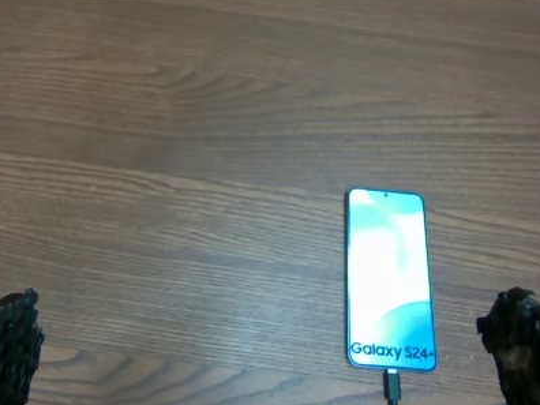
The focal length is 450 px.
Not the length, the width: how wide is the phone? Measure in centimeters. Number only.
7.6

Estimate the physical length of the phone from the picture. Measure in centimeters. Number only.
15.5

